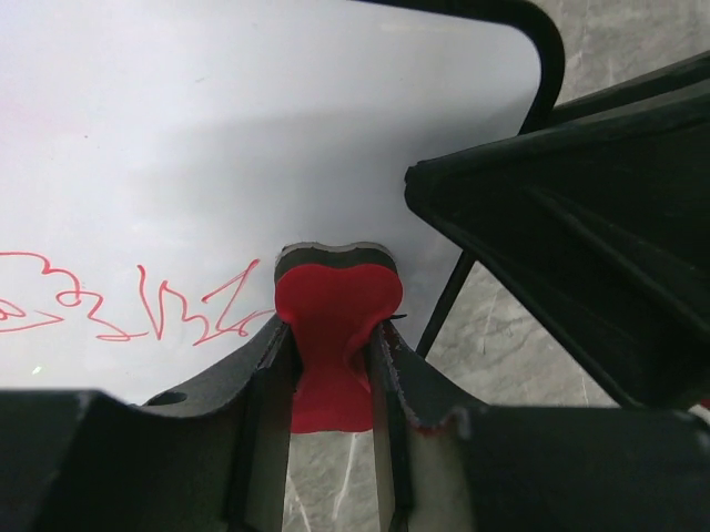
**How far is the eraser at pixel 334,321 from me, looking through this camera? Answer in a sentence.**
The eraser at pixel 334,321 sits 12.9 centimeters from the camera.

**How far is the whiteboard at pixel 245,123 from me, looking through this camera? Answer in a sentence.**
The whiteboard at pixel 245,123 sits 10.0 centimeters from the camera.

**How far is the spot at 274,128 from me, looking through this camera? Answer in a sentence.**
The spot at 274,128 sits 10.2 centimeters from the camera.

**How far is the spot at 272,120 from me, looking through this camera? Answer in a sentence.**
The spot at 272,120 sits 10.0 centimeters from the camera.

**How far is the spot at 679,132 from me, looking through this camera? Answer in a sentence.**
The spot at 679,132 sits 7.2 centimeters from the camera.

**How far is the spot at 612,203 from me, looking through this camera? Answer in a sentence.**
The spot at 612,203 sits 8.6 centimeters from the camera.

